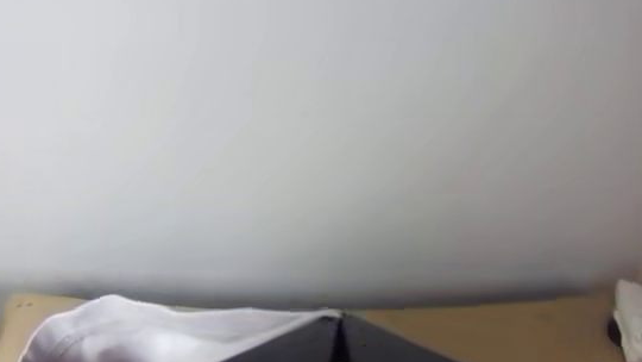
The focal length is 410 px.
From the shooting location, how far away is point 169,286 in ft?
2.118

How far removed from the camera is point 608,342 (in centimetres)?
59.6

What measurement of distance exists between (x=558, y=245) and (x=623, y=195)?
22.5cm

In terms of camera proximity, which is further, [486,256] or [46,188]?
[486,256]

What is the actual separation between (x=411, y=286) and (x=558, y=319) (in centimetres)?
29.8

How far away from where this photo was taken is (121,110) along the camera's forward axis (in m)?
0.521

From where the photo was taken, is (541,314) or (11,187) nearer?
(11,187)

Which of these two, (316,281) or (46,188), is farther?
(316,281)

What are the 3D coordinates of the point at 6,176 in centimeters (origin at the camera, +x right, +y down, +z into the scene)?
(-50.9, -2.0, 52.1)

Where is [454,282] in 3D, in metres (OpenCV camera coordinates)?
(0.265, 0.199, 0.766)

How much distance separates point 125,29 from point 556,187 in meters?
0.796

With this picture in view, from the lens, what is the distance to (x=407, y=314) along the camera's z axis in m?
0.609

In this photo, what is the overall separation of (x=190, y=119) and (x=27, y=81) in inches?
10.44

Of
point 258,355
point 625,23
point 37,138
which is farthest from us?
point 625,23

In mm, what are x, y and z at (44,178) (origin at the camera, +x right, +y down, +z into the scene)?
(-431, -15, 535)

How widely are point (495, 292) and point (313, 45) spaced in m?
0.630

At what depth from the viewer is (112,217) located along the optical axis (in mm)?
580

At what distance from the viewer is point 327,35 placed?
527 mm

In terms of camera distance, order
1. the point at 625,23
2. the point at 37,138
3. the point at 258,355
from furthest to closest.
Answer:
the point at 625,23 → the point at 37,138 → the point at 258,355

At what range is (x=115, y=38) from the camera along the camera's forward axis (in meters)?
0.480

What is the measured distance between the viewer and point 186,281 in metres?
0.649

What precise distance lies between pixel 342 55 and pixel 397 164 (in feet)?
0.632

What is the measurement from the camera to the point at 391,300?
2.459 feet
